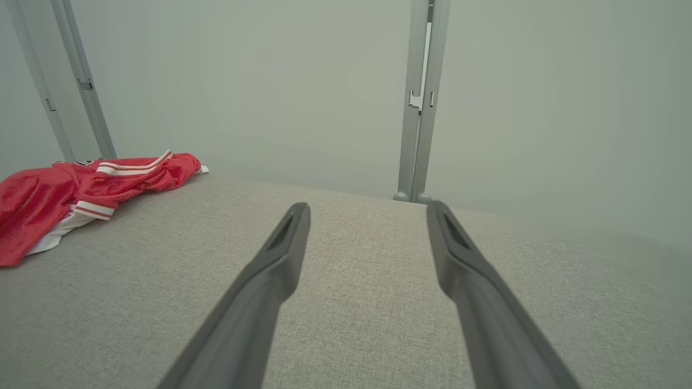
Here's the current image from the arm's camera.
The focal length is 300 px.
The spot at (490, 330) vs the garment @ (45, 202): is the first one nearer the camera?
Yes.
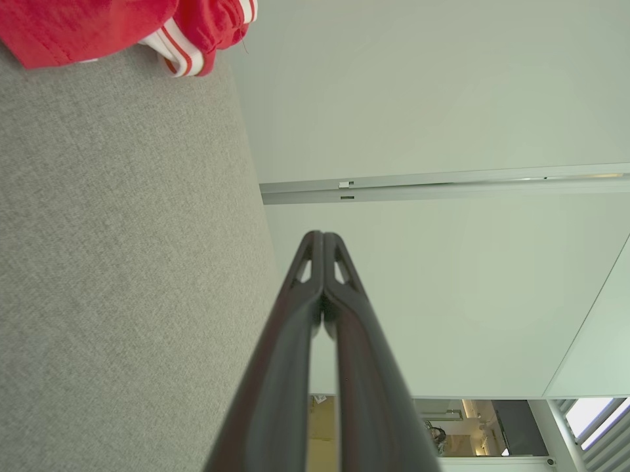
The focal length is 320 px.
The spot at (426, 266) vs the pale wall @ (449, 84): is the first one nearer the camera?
No.
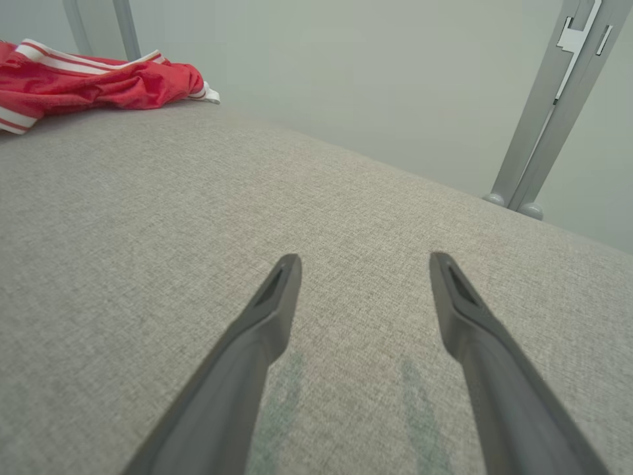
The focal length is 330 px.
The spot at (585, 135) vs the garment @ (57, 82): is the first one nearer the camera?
No.
